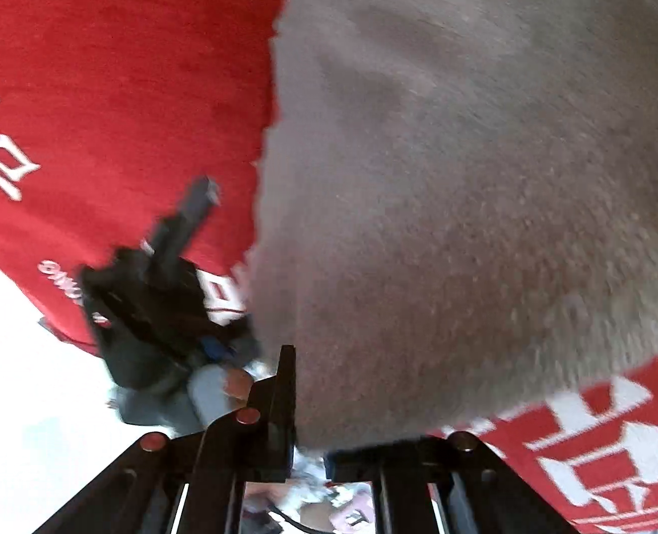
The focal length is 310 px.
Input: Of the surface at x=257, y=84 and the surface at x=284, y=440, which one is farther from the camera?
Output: the surface at x=257, y=84
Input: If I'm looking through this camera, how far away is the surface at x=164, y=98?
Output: 21.6 cm
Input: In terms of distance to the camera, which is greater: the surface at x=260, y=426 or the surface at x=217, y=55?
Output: the surface at x=217, y=55
